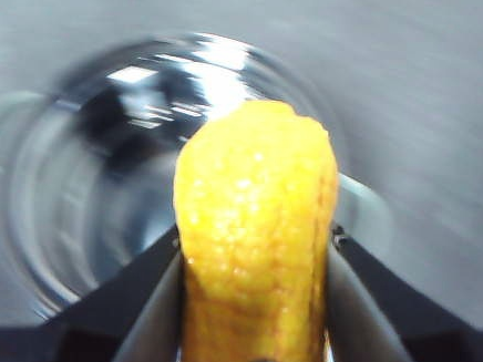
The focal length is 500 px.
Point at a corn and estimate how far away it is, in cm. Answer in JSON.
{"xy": [255, 186], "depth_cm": 10.1}
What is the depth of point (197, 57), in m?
0.40
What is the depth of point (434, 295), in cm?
43.8
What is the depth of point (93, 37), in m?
0.57
